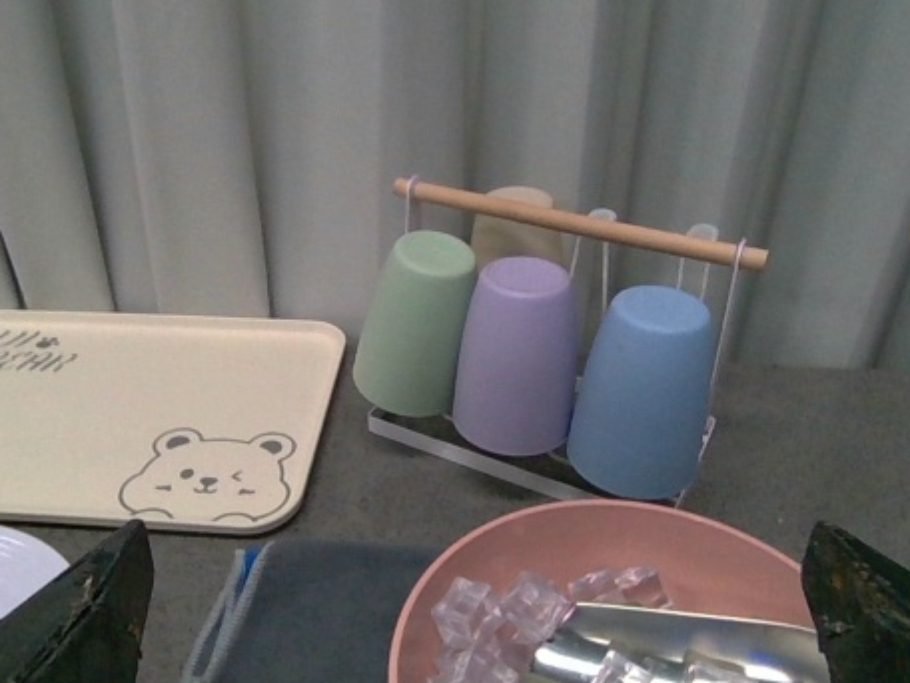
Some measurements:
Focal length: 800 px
Turning the photo upside down by spinning it 180 degrees, on which side would the pink bowl at (717, 572) appear, right or left?
left
Which side edge of the frame is the metal scoop at (791, 664) closest to: right or left?
right
